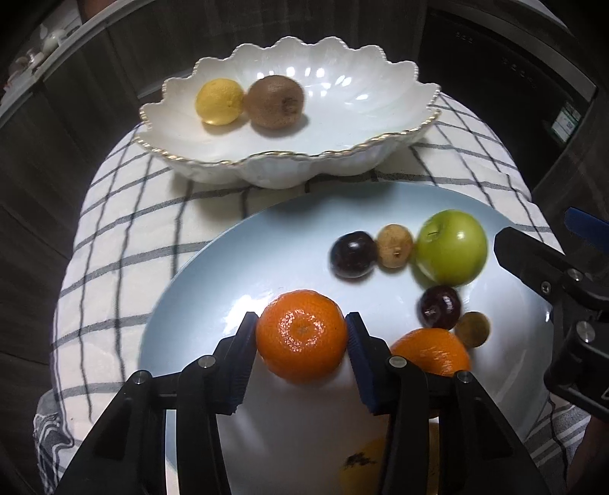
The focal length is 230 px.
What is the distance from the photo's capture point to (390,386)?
0.217ft

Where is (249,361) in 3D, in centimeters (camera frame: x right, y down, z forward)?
(-2.3, 4.4, 9.3)

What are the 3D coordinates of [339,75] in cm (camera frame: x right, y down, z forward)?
(4.9, -24.3, 23.7)

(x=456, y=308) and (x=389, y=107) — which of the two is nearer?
(x=456, y=308)

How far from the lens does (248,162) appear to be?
4.37 inches

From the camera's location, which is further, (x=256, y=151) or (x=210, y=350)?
(x=256, y=151)

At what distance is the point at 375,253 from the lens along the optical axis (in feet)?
0.439

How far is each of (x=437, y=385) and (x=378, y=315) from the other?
0.239ft

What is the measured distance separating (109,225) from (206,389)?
0.733 ft

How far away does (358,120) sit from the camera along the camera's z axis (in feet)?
0.699

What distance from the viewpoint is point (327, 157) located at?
122mm

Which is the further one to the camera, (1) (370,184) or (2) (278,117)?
(2) (278,117)

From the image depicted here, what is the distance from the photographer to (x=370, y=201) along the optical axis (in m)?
0.157

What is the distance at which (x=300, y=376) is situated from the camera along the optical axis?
95mm

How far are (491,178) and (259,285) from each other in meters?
0.268

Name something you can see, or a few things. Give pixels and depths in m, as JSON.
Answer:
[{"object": "mandarin", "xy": [302, 334], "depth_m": 0.097}, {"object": "blue plate", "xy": [198, 274], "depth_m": 0.135}]

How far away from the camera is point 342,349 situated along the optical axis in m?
0.102

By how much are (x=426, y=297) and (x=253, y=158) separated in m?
0.123
